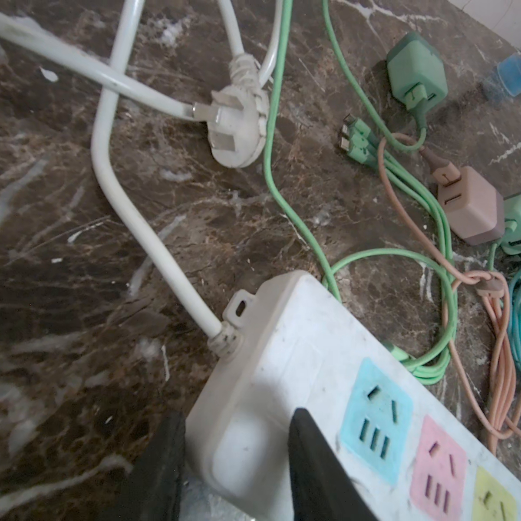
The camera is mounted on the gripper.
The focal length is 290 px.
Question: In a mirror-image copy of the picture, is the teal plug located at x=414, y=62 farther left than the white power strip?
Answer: yes

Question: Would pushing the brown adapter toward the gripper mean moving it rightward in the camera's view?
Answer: no

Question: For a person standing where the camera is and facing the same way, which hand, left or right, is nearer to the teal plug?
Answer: right

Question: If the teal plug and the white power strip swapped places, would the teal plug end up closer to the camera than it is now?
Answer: yes

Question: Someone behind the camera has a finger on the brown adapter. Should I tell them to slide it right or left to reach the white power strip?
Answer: left

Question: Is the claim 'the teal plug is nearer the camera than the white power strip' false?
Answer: yes

